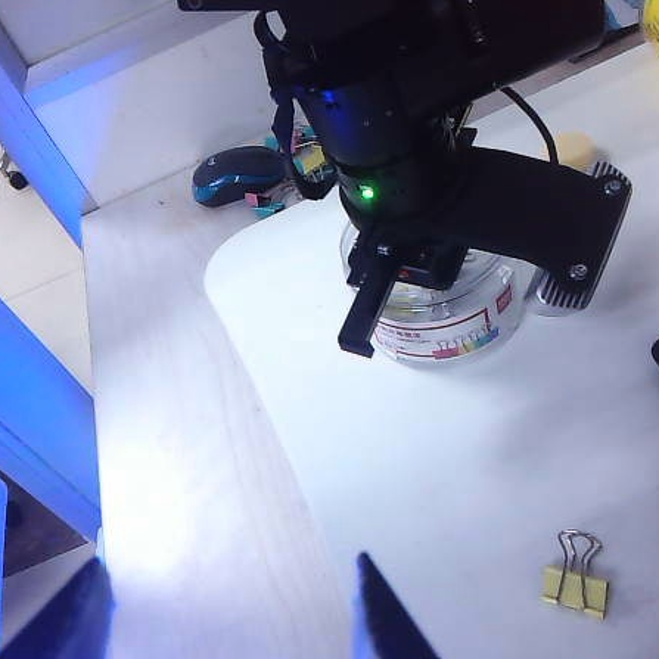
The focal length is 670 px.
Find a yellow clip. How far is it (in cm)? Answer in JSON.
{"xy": [571, 588], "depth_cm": 29.5}
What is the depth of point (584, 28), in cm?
22.9
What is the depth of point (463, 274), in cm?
34.1
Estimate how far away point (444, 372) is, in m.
0.395
